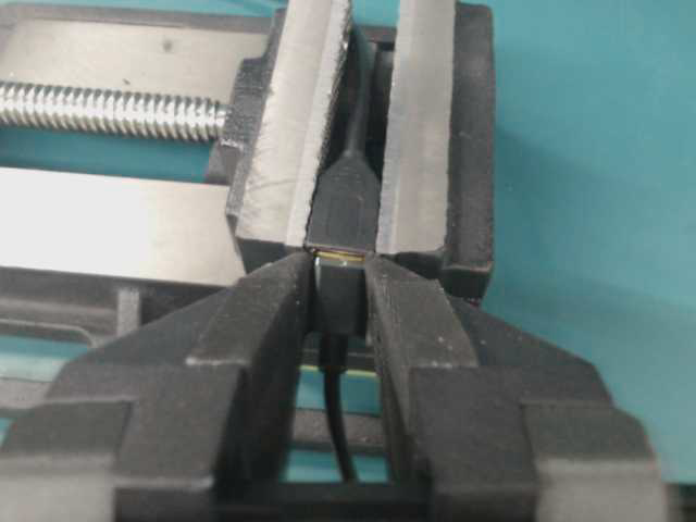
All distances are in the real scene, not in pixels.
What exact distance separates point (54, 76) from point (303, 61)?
0.107 meters

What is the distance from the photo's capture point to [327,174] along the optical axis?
0.669 feet

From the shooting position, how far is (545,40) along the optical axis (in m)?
0.319

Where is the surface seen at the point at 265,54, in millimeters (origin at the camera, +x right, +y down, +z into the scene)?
(-26, -73, 239)

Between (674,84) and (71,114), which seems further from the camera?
(674,84)

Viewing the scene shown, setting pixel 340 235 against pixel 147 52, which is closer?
pixel 340 235

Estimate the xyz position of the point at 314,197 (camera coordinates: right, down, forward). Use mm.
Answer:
(-8, -21, 199)

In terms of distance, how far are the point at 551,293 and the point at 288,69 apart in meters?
0.115

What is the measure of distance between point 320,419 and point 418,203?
7.3 centimetres

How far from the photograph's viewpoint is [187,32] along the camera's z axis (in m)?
0.280

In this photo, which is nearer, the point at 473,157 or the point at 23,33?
the point at 473,157

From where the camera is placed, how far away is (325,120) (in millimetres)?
213

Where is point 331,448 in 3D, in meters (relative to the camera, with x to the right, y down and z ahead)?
(-0.004, 0.055, 0.217)

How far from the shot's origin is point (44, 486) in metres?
0.069

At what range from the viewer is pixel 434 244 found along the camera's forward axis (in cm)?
19.0

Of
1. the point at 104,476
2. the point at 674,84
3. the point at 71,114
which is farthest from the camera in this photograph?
the point at 674,84

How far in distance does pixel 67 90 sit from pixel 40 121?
1.4 centimetres

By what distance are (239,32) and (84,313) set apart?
0.127 metres

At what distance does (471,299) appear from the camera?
8.15 inches

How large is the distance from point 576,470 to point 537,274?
0.181 meters

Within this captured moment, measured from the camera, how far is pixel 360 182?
0.665 ft

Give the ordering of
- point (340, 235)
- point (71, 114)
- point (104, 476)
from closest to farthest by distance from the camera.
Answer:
1. point (104, 476)
2. point (340, 235)
3. point (71, 114)

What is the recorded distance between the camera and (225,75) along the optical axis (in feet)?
0.881
